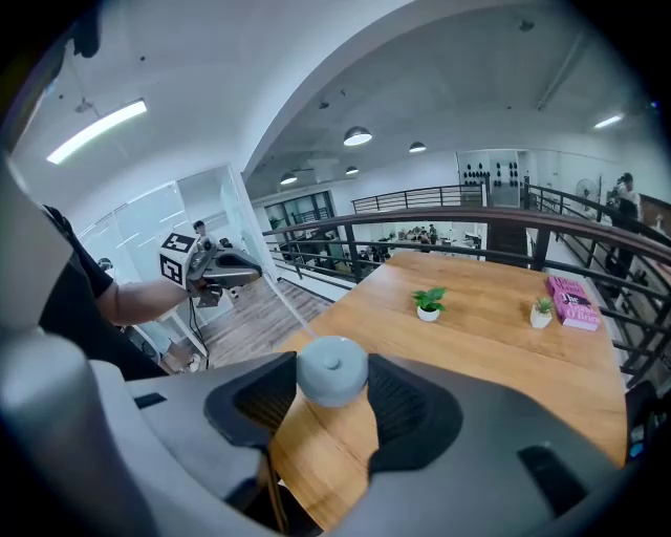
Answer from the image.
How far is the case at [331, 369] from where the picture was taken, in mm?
92 mm.
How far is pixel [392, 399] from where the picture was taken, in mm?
67 mm.
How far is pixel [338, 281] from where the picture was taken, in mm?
2129 mm.
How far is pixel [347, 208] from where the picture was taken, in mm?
6784 mm.
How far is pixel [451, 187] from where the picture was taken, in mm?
4268 mm.
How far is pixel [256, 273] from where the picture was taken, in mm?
268 mm.
